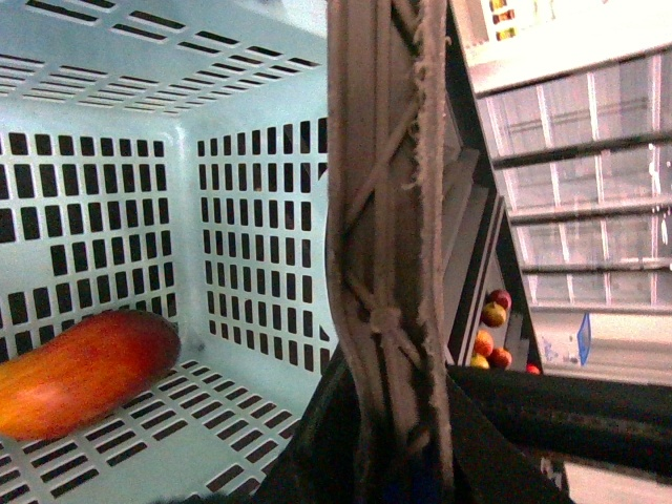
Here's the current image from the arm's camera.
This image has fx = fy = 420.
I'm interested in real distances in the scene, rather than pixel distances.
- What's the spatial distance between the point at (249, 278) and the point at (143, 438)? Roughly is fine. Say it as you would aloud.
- Thirteen centimetres.
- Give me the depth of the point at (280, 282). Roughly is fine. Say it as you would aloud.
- Thirty-two centimetres.
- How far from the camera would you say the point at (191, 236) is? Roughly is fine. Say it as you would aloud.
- Thirty-six centimetres.
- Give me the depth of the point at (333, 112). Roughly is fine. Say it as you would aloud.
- Seven centimetres.
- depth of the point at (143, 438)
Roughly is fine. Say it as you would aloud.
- Twenty-seven centimetres.
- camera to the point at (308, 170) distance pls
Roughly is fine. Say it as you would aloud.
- Twenty-nine centimetres.
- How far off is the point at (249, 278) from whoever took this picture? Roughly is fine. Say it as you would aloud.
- Thirty-four centimetres.
